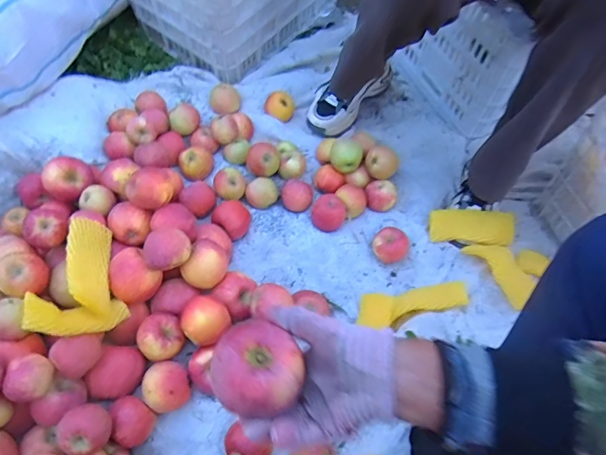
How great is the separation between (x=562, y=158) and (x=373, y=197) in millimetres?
487

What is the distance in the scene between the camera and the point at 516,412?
12.54 inches

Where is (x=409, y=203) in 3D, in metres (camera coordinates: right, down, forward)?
(0.222, -0.049, 0.913)

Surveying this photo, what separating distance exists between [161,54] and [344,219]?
654mm

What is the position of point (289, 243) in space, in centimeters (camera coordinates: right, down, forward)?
(-2.6, 3.1, 84.7)

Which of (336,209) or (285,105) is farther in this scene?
(285,105)

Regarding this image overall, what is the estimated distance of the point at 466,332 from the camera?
0.667m

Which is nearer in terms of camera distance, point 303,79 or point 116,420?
point 116,420

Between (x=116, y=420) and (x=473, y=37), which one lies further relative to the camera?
(x=473, y=37)

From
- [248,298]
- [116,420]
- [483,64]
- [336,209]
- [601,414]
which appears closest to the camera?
[601,414]

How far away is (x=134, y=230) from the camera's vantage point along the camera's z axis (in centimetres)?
72.5

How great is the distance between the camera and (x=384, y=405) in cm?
33.2

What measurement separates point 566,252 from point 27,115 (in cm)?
93.2

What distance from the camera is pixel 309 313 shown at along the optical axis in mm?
372

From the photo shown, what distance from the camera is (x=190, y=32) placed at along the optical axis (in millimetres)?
1012

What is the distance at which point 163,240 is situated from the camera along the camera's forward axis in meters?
0.643

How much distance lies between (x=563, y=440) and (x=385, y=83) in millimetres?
930

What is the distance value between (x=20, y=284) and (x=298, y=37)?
96.6cm

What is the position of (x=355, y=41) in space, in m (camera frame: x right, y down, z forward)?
(0.093, -0.331, 0.783)

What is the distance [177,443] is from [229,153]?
553 mm

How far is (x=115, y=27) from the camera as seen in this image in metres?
1.086

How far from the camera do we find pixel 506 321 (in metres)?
0.704

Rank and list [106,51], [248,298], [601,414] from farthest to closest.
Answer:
[106,51]
[248,298]
[601,414]
